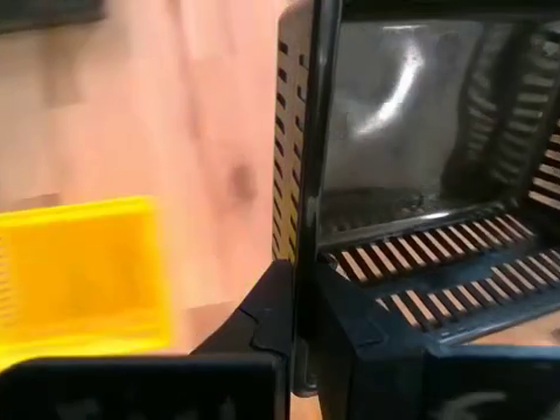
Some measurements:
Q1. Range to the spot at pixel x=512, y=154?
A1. 236 mm.

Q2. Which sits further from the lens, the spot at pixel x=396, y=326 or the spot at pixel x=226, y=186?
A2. The spot at pixel x=226, y=186.

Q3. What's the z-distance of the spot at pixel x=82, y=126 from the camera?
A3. 306 mm.

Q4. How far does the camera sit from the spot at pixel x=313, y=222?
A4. 96 mm.

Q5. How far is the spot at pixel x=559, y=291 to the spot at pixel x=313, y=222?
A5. 167 mm.

